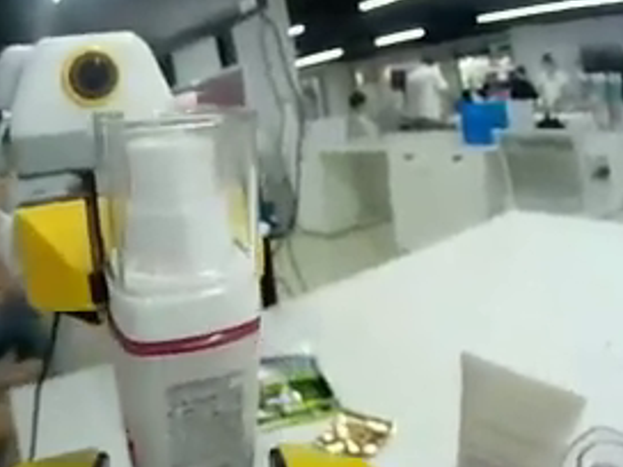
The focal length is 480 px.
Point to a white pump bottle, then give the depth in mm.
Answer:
(186, 376), 87 mm

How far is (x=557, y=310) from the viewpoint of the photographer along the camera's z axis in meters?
0.630

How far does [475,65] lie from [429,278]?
4.889m

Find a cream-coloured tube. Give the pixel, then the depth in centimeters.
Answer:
(514,456), 17.2 centimeters

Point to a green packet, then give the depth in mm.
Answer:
(294, 383), 540 mm

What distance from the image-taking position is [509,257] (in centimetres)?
87.6

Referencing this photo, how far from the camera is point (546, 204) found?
6.338 feet

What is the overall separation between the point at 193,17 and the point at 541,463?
66.8cm

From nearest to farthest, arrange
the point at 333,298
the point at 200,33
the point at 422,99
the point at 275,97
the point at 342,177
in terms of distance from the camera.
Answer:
1. the point at 200,33
2. the point at 275,97
3. the point at 333,298
4. the point at 342,177
5. the point at 422,99

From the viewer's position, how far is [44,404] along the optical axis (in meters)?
0.514

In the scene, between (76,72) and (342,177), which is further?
(342,177)

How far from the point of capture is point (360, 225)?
3865 mm

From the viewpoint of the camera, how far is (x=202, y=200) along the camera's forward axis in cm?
8.9

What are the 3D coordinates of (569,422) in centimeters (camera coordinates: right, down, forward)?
(10.1, 6.7, 15.4)

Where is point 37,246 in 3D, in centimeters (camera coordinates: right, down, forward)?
(-6.6, 0.3, 10.4)

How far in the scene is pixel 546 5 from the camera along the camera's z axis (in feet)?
14.818

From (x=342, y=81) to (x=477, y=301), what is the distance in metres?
4.843

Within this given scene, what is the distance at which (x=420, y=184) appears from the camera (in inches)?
118.76

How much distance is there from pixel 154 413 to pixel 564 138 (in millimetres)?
2080

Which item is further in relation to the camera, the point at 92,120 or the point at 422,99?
the point at 422,99
